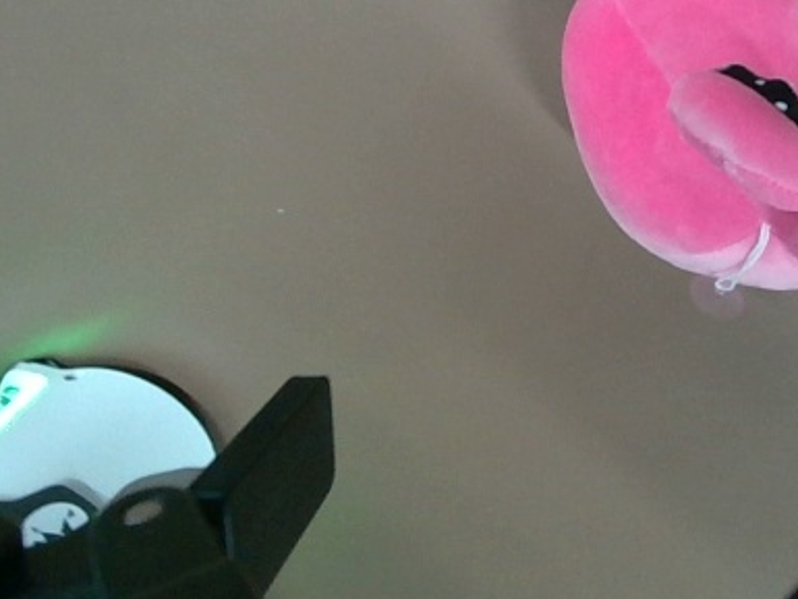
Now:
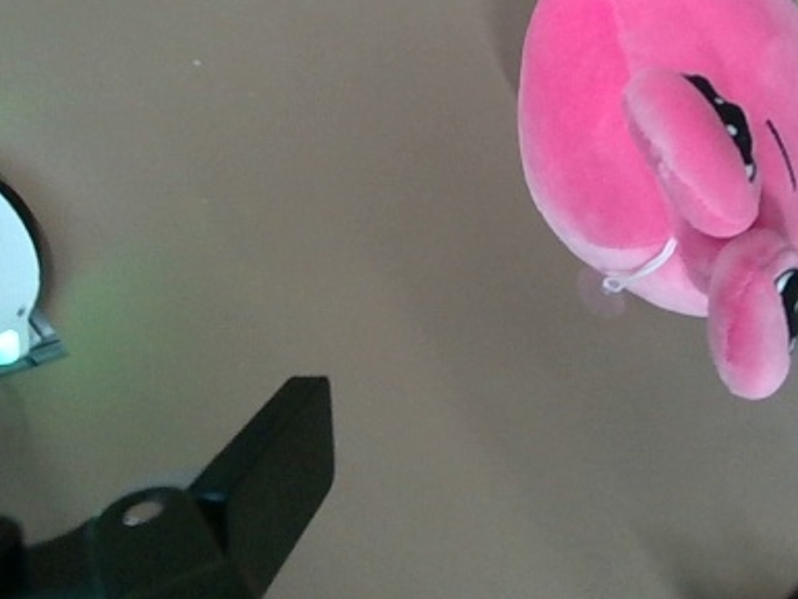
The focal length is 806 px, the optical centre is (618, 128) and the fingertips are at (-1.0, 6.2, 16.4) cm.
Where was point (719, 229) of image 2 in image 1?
out of view
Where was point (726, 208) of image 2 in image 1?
out of view
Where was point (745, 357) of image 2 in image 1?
out of view
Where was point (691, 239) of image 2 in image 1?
[781, 219]
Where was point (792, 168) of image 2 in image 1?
out of view
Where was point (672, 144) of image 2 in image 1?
[729, 139]
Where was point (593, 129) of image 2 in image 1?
[654, 148]
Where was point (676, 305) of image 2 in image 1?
[791, 283]
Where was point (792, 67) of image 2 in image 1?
out of view
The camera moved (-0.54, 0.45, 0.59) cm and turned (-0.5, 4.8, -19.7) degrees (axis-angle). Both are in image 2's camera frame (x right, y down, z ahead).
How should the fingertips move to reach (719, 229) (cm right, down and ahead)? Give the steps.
Match in image 1: out of view, so can't triangulate
Depth ≈ 26.6 cm
Right of the camera = (x - centre x) × depth / focal length = (719 - 618) × 26.6 / 806 = 3.3 cm
Down from the camera = (y - centre y) × depth / focal length = (229 - 128) × 26.6 / 806 = 3.3 cm
Offset = (right, down, depth) - fingertips = (3.3, 3.3, 26.6) - (-1.0, 6.2, 16.4) = (4.3, -2.9, 10.2) cm
If I closed now, would that point be between the fingertips? no
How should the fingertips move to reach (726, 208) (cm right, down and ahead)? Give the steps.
Match in image 1: out of view, so can't triangulate
Depth ≈ 25.9 cm
Right of the camera = (x - centre x) × depth / focal length = (726 - 618) × 25.9 / 806 = 3.5 cm
Down from the camera = (y - centre y) × depth / focal length = (208 - 128) × 25.9 / 806 = 2.6 cm
Offset = (right, down, depth) - fingertips = (3.5, 2.6, 25.9) - (-1.0, 6.2, 16.4) = (4.5, -3.6, 9.5) cm
If I closed now, would that point be between the fingertips? no
